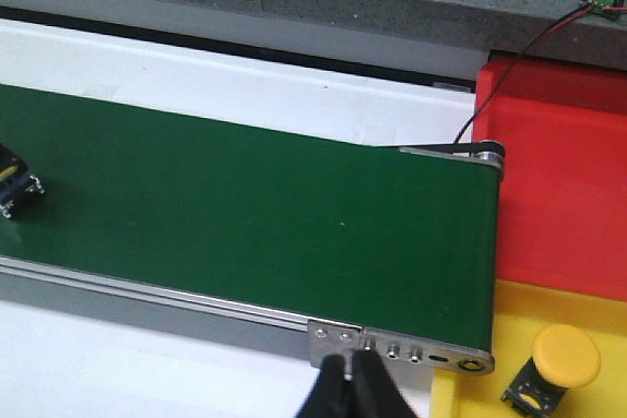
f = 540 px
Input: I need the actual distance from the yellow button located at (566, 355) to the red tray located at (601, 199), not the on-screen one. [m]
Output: 0.219 m
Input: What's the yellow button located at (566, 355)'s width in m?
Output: 0.037 m
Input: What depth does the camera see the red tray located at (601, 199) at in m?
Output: 0.474 m
